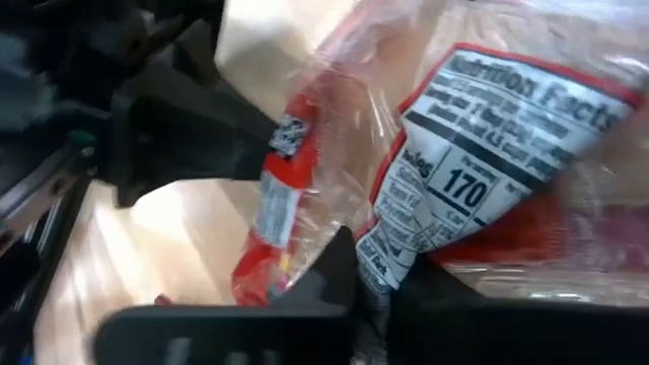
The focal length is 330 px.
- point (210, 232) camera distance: 20.0 cm
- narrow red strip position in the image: (276, 203)
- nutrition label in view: YES
